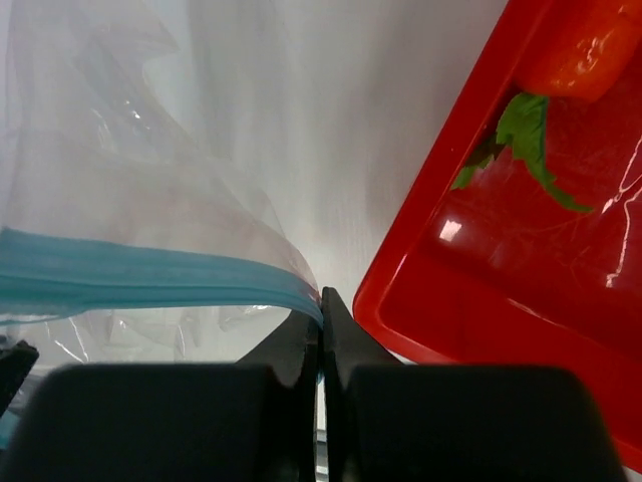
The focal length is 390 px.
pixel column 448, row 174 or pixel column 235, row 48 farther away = pixel column 235, row 48
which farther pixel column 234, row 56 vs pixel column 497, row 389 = pixel column 234, row 56
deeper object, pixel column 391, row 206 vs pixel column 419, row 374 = pixel column 391, row 206
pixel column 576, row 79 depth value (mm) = 158
